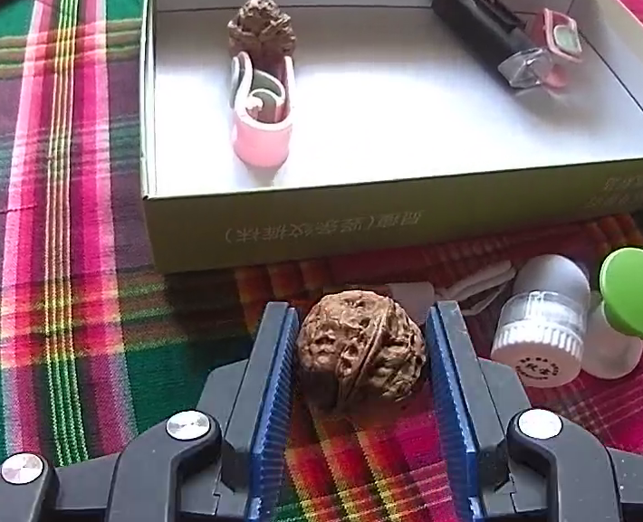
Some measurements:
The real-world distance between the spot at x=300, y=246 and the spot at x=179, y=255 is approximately 1.4 in.
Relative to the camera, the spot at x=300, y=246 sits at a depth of 6.5 in.
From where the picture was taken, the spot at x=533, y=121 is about 9.0 in away.
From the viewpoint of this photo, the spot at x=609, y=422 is 6.1 in away.
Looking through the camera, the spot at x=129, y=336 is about 6.1 in away.
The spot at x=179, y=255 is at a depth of 6.2 in.
